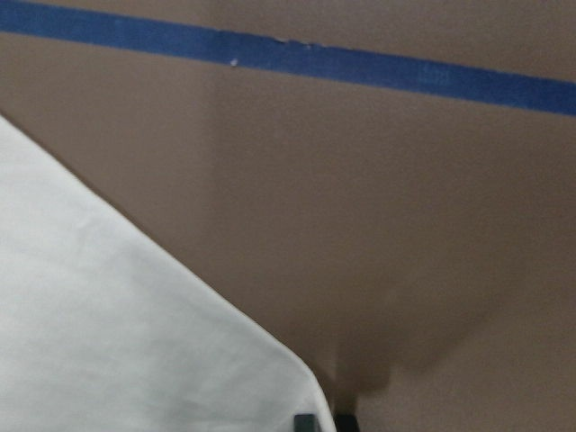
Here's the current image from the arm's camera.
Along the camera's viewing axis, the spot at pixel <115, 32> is 132 millimeters out.
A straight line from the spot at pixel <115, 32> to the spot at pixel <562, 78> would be 143 millimeters long.
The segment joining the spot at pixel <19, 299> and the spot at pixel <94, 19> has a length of 100 millimeters.
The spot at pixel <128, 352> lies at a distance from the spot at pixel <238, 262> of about 53 millimeters.
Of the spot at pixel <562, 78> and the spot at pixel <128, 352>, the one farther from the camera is the spot at pixel <128, 352>.
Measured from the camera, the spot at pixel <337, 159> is 139 millimeters away.
